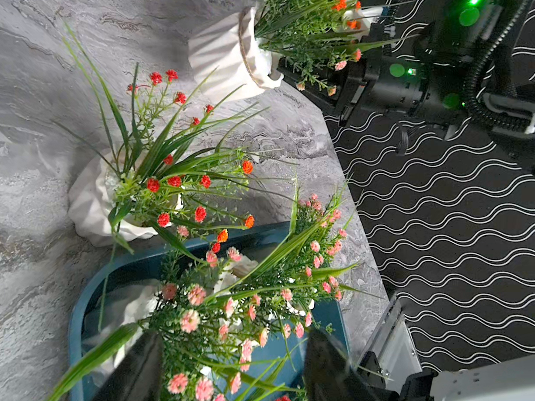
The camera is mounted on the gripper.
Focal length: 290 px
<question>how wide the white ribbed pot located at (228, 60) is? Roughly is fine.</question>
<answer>8 cm</answer>
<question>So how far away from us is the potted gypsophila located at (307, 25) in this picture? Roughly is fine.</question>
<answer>29 cm</answer>
